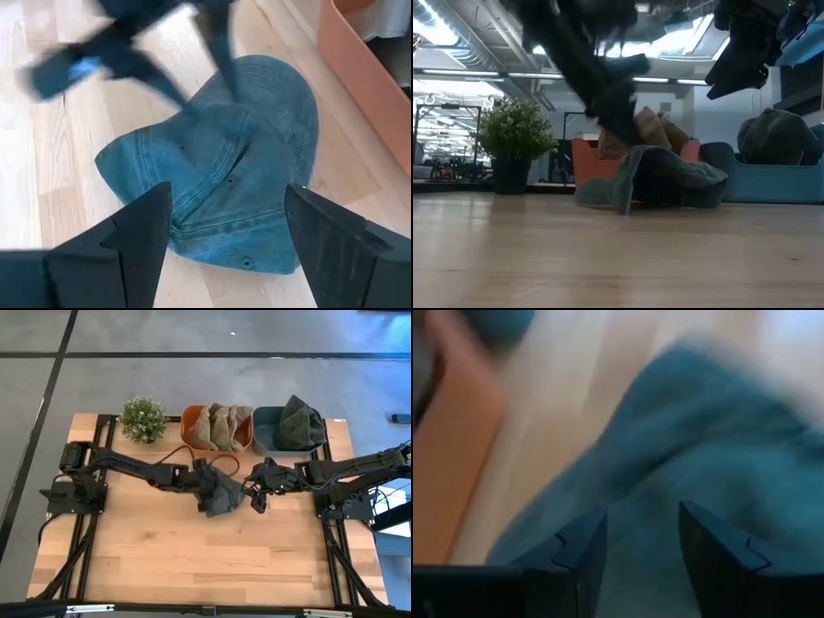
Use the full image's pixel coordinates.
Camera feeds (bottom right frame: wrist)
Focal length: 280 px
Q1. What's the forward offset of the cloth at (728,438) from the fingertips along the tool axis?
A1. Roughly 4.0 centimetres.

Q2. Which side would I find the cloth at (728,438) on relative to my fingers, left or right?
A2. Going by the photo, right.

